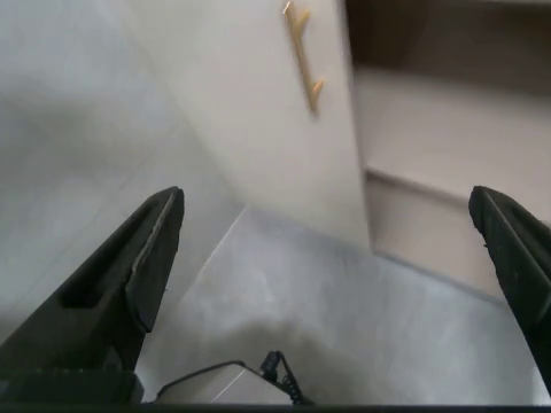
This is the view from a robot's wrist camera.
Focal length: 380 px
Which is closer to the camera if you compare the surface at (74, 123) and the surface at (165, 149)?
the surface at (74, 123)
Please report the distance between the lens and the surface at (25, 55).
0.57 m
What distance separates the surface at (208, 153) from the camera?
0.91 m
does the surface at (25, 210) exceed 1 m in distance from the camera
no
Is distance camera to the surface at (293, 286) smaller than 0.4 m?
no
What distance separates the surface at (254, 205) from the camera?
1.03 m
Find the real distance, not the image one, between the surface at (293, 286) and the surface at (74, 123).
0.63 m
